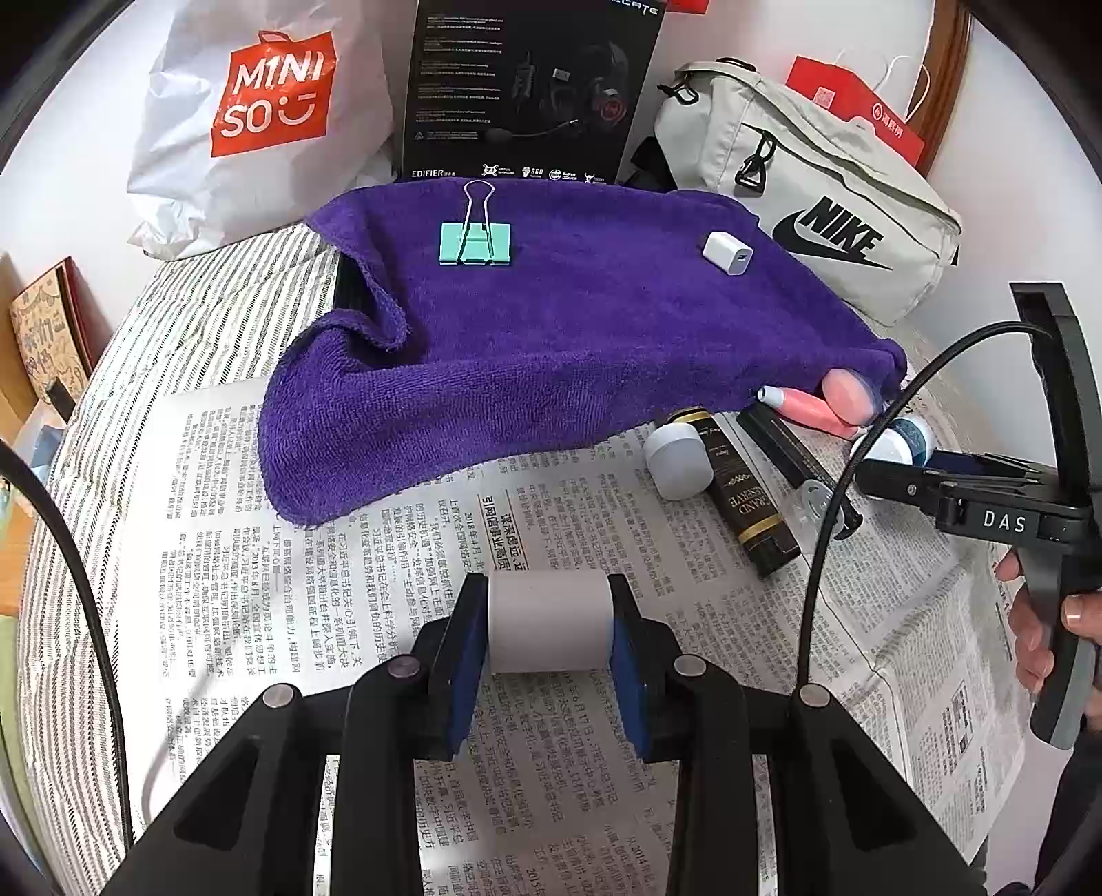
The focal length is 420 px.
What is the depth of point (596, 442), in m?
0.17
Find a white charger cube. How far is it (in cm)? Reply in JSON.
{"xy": [729, 253], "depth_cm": 26.7}
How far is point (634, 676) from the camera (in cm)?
7.4
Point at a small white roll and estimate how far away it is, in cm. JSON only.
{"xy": [549, 617], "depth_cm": 9.7}
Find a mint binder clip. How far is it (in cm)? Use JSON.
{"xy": [465, 244], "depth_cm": 21.5}
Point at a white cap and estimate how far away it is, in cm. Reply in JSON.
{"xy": [675, 452], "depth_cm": 14.7}
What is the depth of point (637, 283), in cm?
23.9
